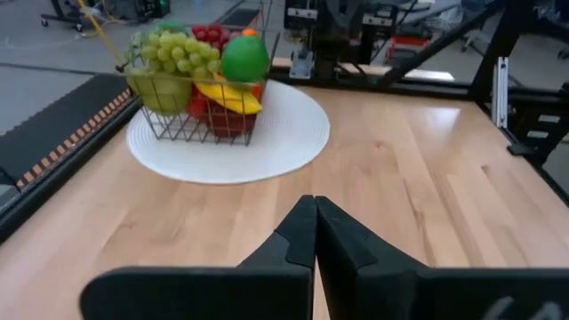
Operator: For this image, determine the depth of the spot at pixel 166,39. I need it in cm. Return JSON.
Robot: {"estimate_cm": 39.5}
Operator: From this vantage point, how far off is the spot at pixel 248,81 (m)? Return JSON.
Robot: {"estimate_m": 0.400}
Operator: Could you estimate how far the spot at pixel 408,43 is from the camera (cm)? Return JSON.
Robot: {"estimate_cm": 323.7}
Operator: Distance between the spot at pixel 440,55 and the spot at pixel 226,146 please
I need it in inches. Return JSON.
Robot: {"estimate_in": 154.9}
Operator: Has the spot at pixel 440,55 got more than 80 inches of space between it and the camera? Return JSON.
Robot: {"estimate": true}
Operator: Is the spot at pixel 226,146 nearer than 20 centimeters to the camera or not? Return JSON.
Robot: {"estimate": false}
